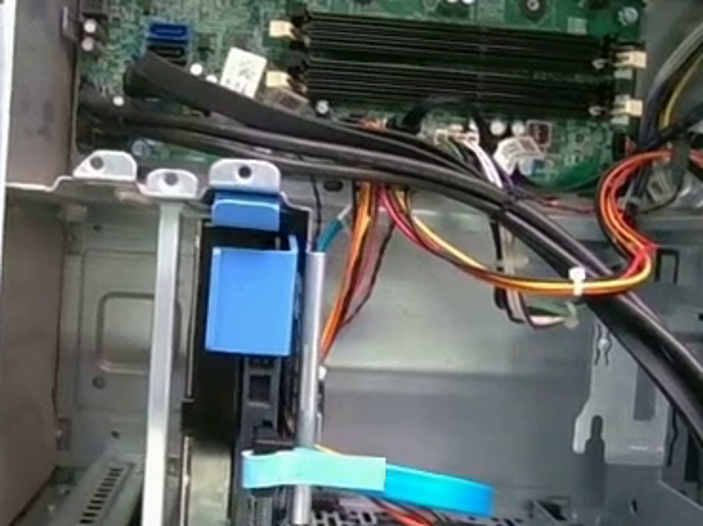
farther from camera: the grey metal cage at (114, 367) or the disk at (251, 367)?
The grey metal cage
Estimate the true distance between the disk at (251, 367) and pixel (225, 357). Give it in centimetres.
0.7 centimeters
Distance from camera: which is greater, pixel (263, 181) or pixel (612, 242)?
Pixel (612, 242)
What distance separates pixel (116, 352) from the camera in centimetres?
33.2 centimeters
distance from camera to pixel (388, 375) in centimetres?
35.2 centimeters
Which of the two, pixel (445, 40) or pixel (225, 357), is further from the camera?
Pixel (445, 40)
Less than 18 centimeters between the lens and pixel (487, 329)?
No
